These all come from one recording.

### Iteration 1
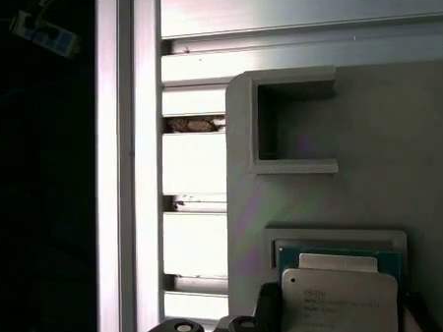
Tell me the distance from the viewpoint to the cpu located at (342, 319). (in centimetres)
Maybe 14.3 centimeters.
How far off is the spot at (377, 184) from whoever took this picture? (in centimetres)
That's 16.7 centimeters.

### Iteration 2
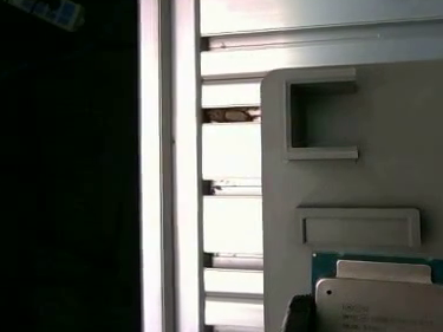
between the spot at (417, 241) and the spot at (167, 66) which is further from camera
The spot at (167, 66), it's more distant.
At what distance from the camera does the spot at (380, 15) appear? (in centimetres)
22.9 centimeters or so.

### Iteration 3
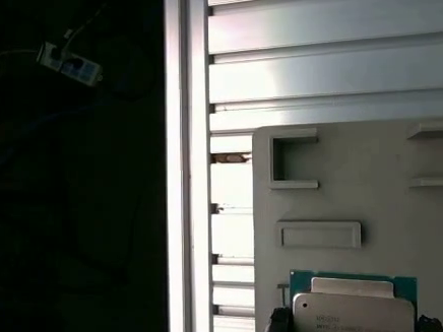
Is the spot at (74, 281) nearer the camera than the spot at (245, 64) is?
No
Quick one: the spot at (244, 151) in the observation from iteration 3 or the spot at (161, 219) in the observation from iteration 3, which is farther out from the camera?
I'd go with the spot at (161, 219) in the observation from iteration 3.
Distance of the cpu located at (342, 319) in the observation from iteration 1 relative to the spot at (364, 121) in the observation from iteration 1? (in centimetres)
approx 8.1 centimeters
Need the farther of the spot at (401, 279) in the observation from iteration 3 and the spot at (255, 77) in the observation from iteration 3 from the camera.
The spot at (255, 77) in the observation from iteration 3 is further.
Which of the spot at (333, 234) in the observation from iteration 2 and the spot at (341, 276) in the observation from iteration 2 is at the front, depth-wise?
The spot at (341, 276) in the observation from iteration 2 is closer.
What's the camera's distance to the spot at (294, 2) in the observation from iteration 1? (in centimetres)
18.1 centimeters from the camera.
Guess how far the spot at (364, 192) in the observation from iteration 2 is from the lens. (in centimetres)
Estimated at 22.7 centimeters.
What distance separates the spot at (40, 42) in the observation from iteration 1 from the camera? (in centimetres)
105.8 centimeters, roughly.
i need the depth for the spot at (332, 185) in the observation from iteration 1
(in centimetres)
I'd say 17.1 centimeters.
